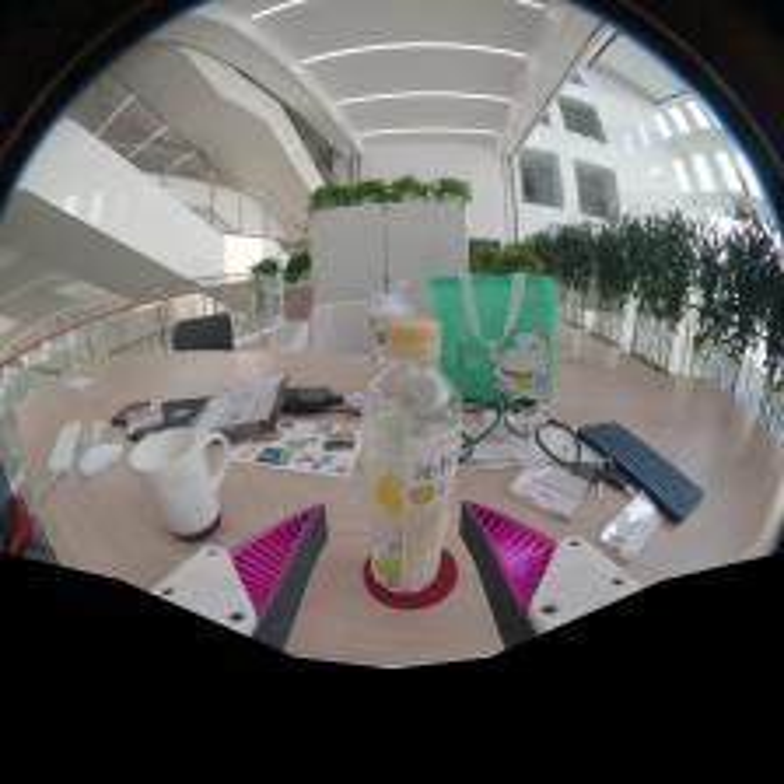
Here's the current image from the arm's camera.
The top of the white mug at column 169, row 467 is 11 centimeters above the table.
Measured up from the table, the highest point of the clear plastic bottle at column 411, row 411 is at 22 centimeters.
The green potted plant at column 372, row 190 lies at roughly 263 centimeters from the camera.
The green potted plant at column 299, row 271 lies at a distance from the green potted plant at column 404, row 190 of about 144 centimeters.
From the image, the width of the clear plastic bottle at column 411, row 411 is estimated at 5 centimeters.
